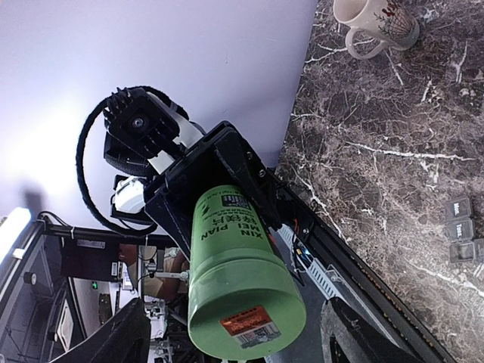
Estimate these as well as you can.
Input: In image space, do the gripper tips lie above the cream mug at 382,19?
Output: No.
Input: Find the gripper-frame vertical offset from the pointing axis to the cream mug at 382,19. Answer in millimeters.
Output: For the arm to point straight at the cream mug at 382,19, its up/down shift in the tool frame is 182 mm up.
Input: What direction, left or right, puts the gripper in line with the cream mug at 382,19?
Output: Relative to the gripper, the cream mug at 382,19 is on the right.
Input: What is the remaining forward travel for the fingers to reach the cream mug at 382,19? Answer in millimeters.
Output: Depth-wise, along the approach, the cream mug at 382,19 lies in front of the fingers by 308 mm.
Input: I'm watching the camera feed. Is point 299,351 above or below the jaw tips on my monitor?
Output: Point 299,351 appears below the jaw tips in the picture.
